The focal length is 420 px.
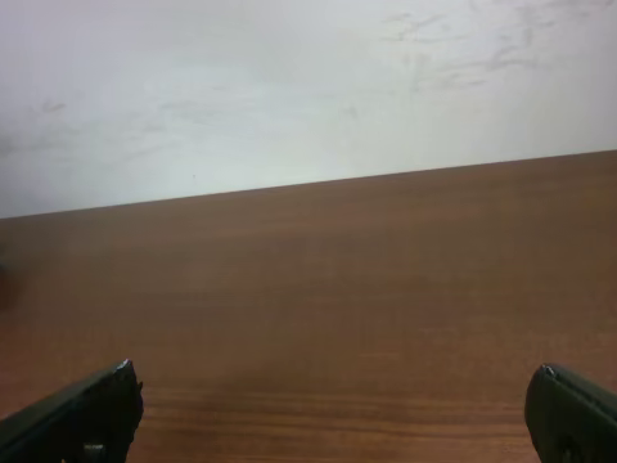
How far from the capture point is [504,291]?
13.65 inches

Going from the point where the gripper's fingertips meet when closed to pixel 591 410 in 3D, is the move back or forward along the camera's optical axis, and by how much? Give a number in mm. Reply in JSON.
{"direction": "back", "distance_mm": 25}

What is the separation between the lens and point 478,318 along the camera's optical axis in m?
0.328

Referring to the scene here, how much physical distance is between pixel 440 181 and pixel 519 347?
0.303 m

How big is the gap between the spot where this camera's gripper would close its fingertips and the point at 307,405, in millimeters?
217

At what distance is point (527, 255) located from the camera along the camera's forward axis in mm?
381

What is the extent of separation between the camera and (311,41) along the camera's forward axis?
21.11 inches

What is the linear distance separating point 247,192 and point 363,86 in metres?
0.242

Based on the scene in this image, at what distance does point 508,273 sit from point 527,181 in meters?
0.194

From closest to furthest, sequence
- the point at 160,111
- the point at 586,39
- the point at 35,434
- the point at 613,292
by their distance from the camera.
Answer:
the point at 35,434, the point at 613,292, the point at 586,39, the point at 160,111

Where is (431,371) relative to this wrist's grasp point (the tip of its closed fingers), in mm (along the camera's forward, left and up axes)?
(201, -83, -66)

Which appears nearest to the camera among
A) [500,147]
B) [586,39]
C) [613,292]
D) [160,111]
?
[613,292]

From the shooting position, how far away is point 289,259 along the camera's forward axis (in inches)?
18.33

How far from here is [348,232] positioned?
1.605ft

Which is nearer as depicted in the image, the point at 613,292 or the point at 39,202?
the point at 613,292

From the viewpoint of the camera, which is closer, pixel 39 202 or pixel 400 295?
pixel 400 295

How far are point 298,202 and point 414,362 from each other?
12.97 inches

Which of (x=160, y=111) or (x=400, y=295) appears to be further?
(x=160, y=111)

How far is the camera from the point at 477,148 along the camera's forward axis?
22.30 inches

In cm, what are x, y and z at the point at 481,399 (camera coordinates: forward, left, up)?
(26.7, -11.4, -11.0)

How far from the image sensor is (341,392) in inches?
11.68

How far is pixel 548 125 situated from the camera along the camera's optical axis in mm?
532

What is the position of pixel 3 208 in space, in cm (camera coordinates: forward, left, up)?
(78.1, 55.0, 4.1)

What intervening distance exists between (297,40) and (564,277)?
41.8cm

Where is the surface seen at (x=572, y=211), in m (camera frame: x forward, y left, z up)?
(0.427, -0.282, 0.021)

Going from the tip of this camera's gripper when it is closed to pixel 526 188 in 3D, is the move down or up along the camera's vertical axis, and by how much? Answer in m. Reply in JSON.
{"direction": "up", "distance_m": 0.087}

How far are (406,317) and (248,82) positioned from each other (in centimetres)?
39.7
